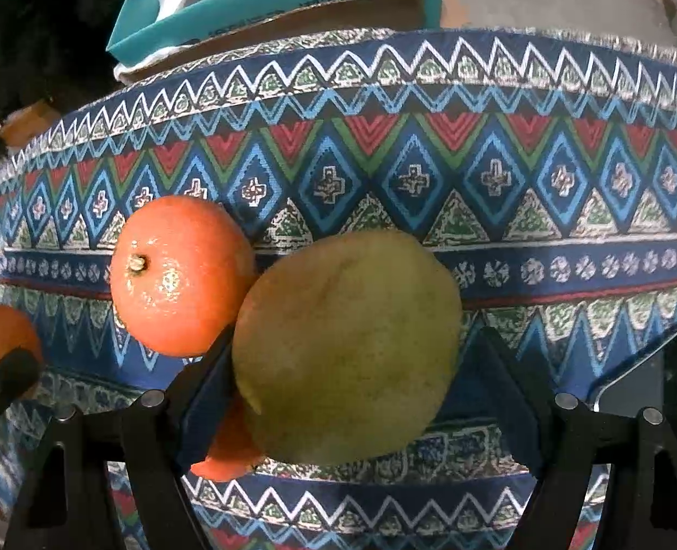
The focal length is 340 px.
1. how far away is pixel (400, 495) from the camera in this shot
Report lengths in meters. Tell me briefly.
Measured from the camera, pixel (400, 495) is 0.125 m away.
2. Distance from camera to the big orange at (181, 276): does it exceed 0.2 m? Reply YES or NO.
NO.
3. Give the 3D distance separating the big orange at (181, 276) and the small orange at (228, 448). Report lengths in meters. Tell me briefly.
From the big orange at (181, 276) to the small orange at (228, 448) it is 0.061 m.
